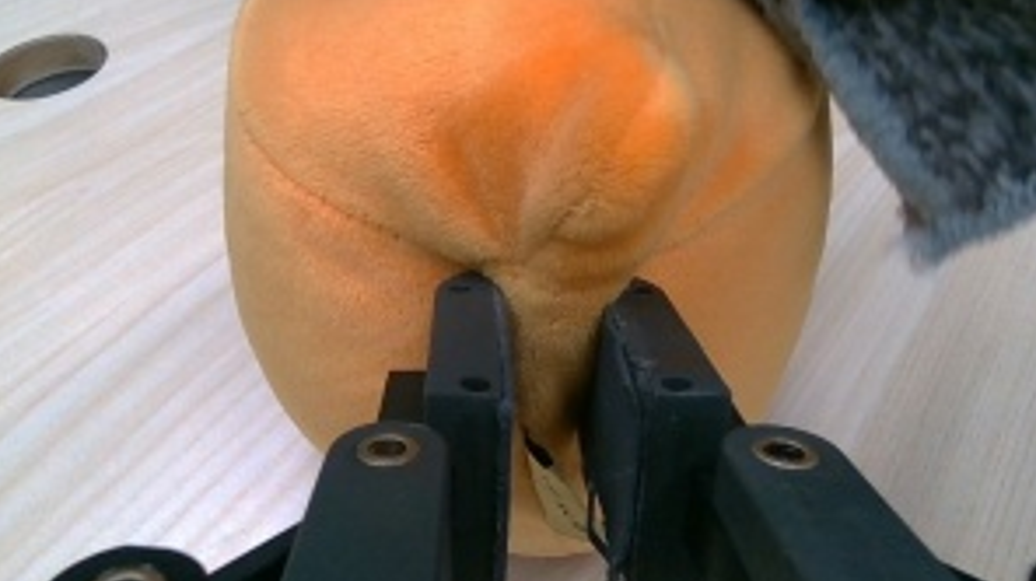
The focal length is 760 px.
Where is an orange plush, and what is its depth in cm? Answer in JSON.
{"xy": [526, 106], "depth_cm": 8.1}
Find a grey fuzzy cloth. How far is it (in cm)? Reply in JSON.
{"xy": [1016, 75], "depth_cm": 9.4}
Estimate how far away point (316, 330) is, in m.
0.099
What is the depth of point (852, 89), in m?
0.101
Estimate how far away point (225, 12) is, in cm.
33.9
